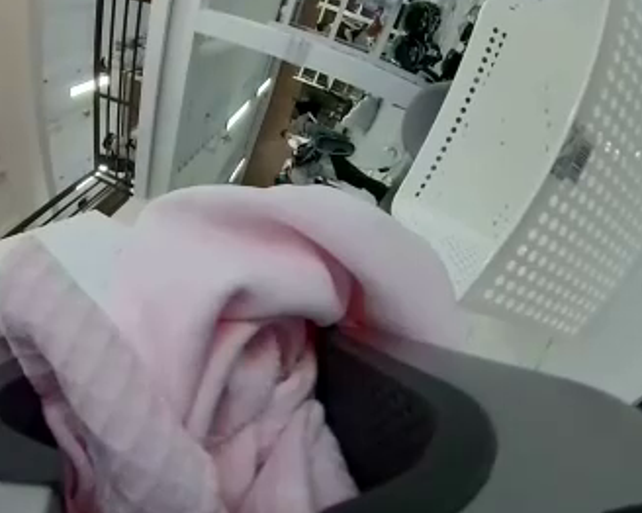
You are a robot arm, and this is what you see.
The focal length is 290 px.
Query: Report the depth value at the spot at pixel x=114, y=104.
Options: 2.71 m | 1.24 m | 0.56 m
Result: 2.71 m
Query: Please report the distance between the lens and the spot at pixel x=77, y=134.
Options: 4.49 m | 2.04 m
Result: 4.49 m
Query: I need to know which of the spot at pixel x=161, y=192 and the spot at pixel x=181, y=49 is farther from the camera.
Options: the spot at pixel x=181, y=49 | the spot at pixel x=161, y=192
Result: the spot at pixel x=161, y=192
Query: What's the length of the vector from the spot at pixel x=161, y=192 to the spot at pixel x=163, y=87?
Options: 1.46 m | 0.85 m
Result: 1.46 m
